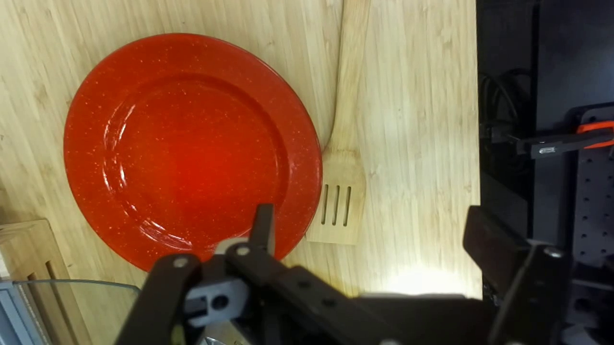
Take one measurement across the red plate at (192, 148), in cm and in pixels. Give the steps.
Actual span ≈ 25.8 cm
Opposite edges: (63, 161), (318, 138)
Span in the image = √((318 - 63)² + (161 - 138)²) = 256 px
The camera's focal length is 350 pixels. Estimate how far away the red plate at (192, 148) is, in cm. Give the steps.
Depth = focal length · actual span / span in the image = 350 · 25.8 / 256 = 35.3 cm
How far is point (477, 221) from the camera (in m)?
0.15
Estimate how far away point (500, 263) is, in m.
0.13
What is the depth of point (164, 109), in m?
0.35
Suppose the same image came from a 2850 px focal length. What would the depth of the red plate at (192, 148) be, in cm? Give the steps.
Depth = focal length · actual span / span in the image = 2850 · 25.8 / 256 = 287.2 cm
